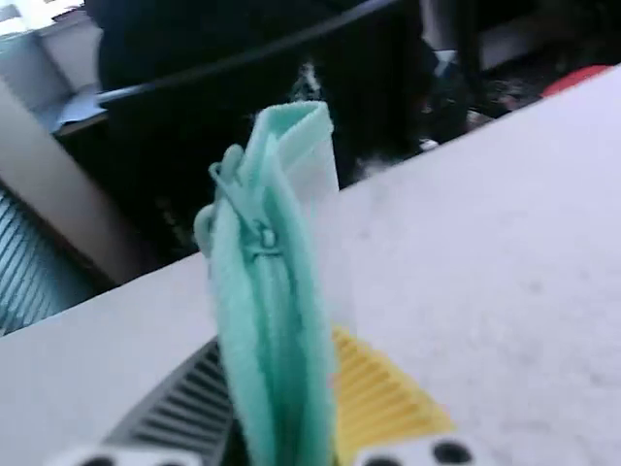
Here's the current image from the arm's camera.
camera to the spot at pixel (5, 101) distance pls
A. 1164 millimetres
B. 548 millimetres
A
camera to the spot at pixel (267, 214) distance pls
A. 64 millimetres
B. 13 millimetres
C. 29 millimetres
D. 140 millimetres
D
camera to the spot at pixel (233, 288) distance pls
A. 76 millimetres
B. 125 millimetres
B
